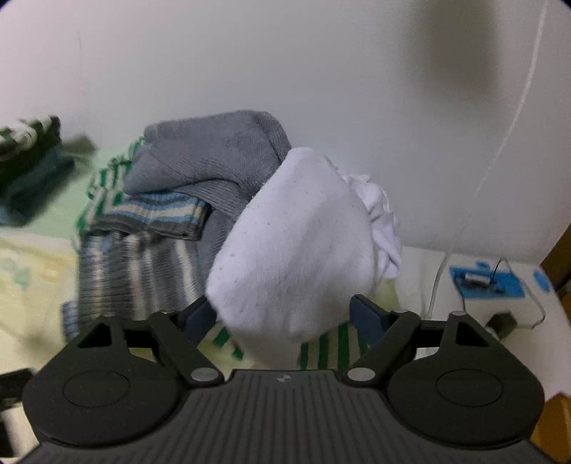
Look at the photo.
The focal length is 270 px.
Report the depth value at point (444, 151). Use m. Leave out the unit.
Answer:
0.413
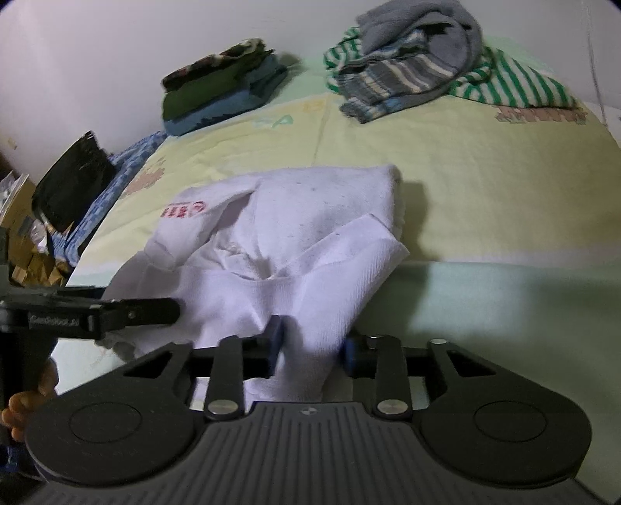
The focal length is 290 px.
Report the depth value at point (347, 119). Use m. Leave out the unit.
Answer:
0.317
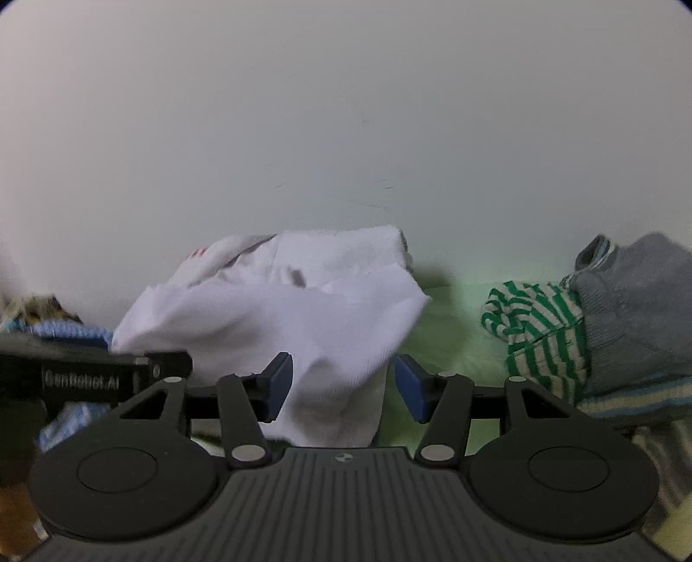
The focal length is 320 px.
Report the depth value at point (183, 113). Use m. Leave out the unit.
Answer:
0.295
